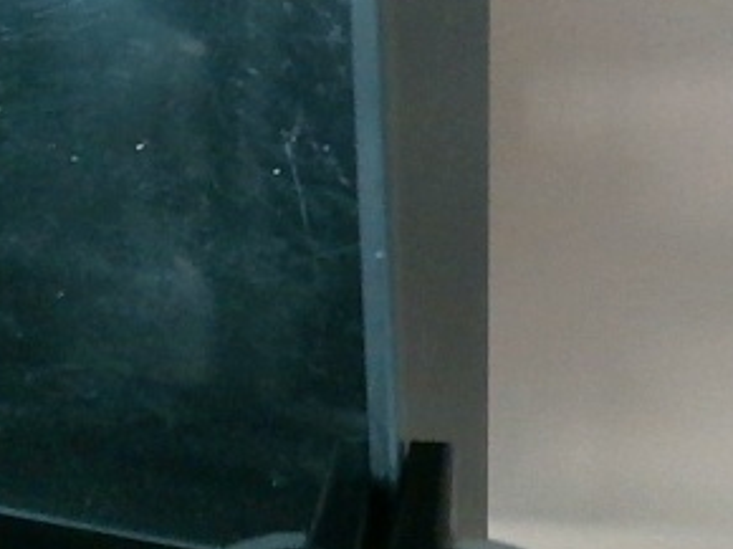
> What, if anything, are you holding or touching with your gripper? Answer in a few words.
Possibly the panel's edge; contact is unclear.
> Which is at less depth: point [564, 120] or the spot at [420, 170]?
The spot at [420, 170].
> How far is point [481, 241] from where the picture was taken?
189 millimetres.
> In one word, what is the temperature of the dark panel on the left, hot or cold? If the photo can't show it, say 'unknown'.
Unknown
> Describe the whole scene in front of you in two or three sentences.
A dark, teal-tinted, glassy-looking panel with specks and scratches fills the left side, ending in a pale blue-grey vertical edge. Beside it is a grey-brown vertical strip, and the right side is a plain, blurry beige-pink surface. Two dark finger-like parts stick up at the bottom, close to the panel's edge.
